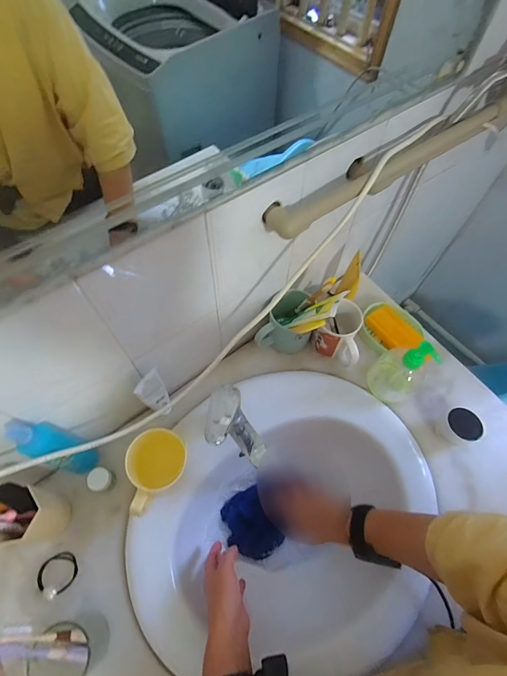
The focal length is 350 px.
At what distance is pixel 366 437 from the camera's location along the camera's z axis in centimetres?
63.3

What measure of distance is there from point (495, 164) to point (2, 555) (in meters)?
1.492

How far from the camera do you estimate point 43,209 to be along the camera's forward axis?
790 mm

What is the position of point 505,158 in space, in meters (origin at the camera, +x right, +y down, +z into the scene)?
(0.723, -0.514, 1.006)

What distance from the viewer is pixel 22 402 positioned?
16.97 inches

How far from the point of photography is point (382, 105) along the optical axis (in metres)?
0.441

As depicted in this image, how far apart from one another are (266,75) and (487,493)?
149.4 centimetres

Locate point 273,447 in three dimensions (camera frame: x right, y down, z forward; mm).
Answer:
(39, 207, 663)

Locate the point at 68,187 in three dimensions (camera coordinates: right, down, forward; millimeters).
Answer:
(-408, -332, 777)

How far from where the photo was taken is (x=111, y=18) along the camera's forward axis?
1.213m

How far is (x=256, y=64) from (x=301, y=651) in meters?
1.634

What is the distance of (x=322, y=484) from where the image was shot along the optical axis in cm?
63.8

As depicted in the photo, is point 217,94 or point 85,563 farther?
point 217,94

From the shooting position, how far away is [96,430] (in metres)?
0.561

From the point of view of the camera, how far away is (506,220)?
1.182 m

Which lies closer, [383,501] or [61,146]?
[383,501]

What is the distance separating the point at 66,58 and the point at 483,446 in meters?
0.985

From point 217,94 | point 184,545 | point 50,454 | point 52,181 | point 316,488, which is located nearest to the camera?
point 50,454

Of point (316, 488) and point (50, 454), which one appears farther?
point (316, 488)

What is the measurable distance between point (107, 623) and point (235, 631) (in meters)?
0.202

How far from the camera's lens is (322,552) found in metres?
0.617

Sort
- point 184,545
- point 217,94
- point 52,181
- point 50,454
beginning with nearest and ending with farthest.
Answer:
point 50,454, point 184,545, point 52,181, point 217,94
